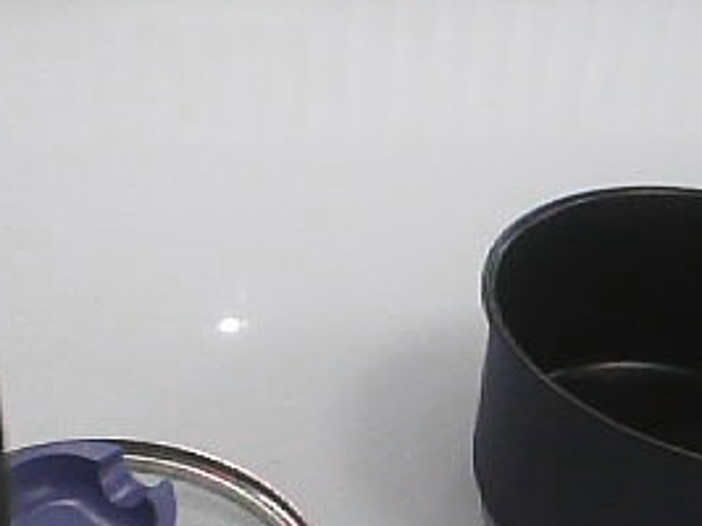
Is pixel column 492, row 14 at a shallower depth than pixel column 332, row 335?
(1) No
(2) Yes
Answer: 1
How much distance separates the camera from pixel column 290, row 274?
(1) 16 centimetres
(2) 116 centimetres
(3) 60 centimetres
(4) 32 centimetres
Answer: 3
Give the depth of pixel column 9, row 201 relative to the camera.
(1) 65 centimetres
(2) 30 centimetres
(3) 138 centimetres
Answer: 1
